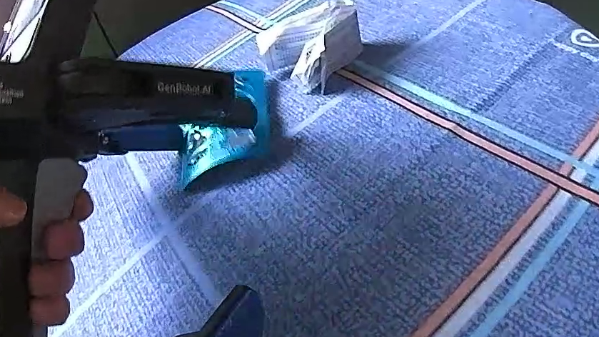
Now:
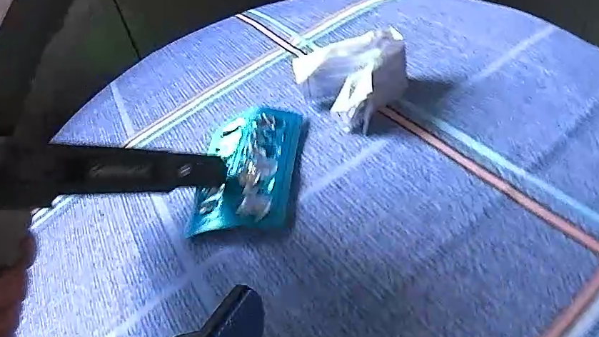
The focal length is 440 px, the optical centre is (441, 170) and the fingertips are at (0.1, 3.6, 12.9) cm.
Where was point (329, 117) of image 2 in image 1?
[290, 82]
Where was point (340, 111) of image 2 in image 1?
[298, 73]
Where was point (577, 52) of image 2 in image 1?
[524, 9]
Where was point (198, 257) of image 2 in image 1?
[173, 214]
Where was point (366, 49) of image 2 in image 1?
[321, 18]
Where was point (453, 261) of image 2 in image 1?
[402, 193]
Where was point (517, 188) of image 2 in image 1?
[462, 126]
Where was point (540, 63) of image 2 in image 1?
[487, 20]
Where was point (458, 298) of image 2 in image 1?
[407, 224]
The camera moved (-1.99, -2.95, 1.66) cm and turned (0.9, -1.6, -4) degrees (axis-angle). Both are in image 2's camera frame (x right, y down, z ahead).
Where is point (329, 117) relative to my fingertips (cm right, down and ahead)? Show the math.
Match in image 1: (290, 82)
Lens distortion: too large to triangulate
Depth by eye ~ 29.0 cm
Right of the camera ~ -7.6 cm
Down from the camera ~ -3.6 cm
From the fingertips = (right, down, depth) - fingertips = (-7.6, -3.6, 29.0) - (0.1, 3.6, 12.9) = (-7.7, -7.2, 16.1) cm
If I closed now, would that point be between the fingertips? no
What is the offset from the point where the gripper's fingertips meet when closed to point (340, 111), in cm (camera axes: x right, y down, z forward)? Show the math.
Match in image 1: (298, 73)
Lens distortion: too large to triangulate
Depth by eye ~ 26.8 cm
Right of the camera ~ -6.3 cm
Down from the camera ~ -3.7 cm
From the fingertips = (right, down, depth) - fingertips = (-6.3, -3.7, 26.8) - (0.1, 3.6, 12.9) = (-6.4, -7.3, 13.9) cm
If I closed now, would that point be between the fingertips? no
